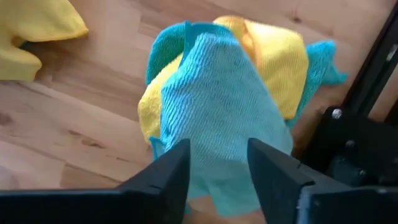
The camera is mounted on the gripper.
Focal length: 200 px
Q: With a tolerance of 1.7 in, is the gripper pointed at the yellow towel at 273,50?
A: No
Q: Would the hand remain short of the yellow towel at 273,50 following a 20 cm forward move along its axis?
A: No
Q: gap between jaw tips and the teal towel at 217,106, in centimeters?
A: 4.9 cm.
